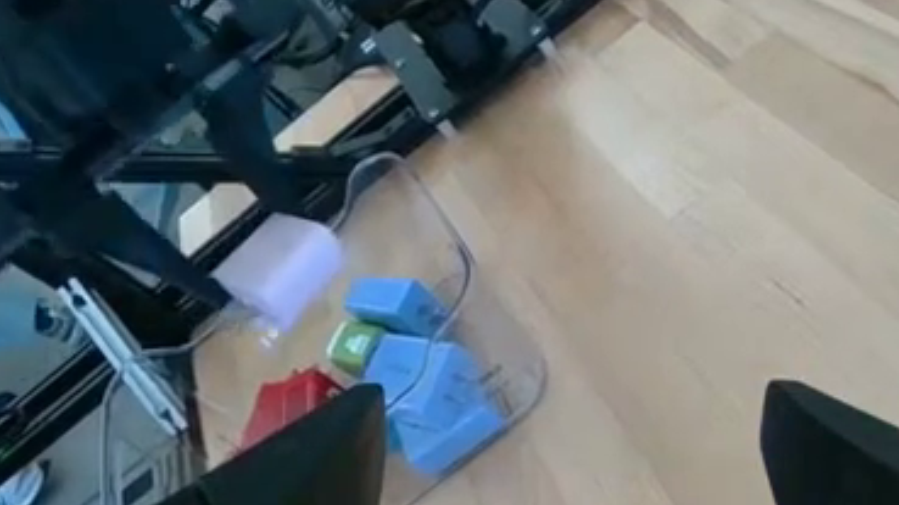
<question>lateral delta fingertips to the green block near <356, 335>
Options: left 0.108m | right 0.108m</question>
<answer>left 0.108m</answer>
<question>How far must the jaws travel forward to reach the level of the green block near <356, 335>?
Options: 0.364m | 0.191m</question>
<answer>0.364m</answer>
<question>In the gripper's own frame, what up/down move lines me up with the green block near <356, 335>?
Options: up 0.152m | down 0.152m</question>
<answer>down 0.152m</answer>
